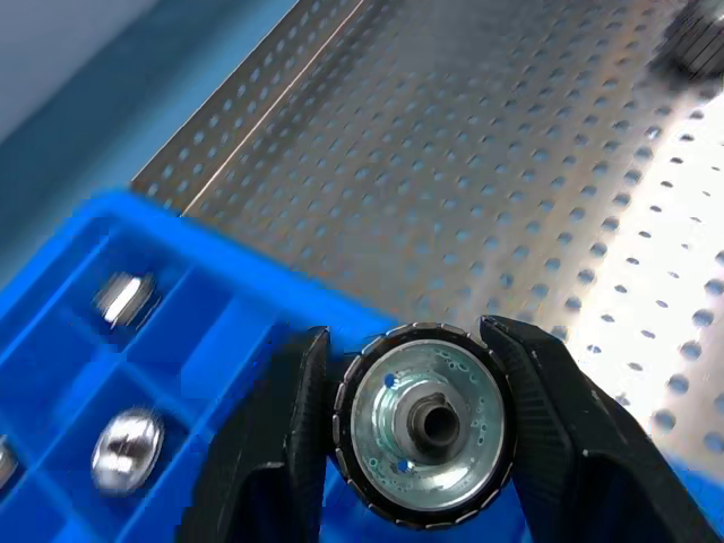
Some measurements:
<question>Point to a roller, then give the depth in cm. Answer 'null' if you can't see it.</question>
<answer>[424, 422], 8 centimetres</answer>
